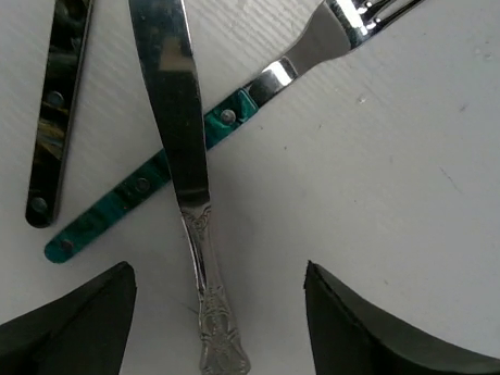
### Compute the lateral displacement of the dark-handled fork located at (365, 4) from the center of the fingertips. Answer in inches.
Looks like 2 inches right.

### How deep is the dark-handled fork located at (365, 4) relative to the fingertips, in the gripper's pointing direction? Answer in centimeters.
9 centimeters.

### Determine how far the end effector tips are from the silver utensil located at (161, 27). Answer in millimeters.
roughly 97 millimeters

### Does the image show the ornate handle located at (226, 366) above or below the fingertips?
In the image, the ornate handle located at (226, 366) is below the fingertips.

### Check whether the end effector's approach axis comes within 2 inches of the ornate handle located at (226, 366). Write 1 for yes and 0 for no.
0

